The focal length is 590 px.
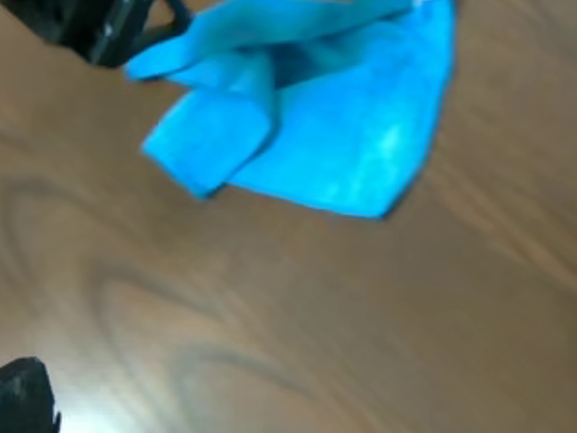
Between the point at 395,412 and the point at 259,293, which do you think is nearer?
the point at 395,412

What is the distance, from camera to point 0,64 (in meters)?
0.56

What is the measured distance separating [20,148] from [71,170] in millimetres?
53

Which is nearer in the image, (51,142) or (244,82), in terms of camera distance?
(244,82)

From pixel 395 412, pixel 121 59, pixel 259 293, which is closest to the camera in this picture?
pixel 121 59

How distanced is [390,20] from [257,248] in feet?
0.79

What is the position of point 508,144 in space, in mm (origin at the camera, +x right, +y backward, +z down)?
(188, -489, -61)

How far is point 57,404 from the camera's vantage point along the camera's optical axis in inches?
17.40

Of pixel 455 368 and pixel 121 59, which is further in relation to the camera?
pixel 455 368

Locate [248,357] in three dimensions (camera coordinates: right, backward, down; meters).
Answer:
(-0.028, -0.443, 0.103)

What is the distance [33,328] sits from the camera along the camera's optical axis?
464 millimetres

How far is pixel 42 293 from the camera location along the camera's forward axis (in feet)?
1.55

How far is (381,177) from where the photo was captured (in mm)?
480

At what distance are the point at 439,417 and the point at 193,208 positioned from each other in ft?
0.81

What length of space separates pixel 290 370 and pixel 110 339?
13.8cm

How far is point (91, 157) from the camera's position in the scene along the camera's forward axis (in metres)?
0.51

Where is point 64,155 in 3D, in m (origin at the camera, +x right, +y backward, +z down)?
(-0.190, -0.515, -0.053)

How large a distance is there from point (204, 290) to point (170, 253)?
4.2 cm

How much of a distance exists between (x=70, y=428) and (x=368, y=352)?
0.22 m

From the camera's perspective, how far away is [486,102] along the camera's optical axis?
0.51 meters

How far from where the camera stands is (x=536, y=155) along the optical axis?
0.48m

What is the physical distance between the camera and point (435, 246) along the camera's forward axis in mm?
462

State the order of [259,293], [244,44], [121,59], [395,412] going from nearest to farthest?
[121,59] < [395,412] < [259,293] < [244,44]
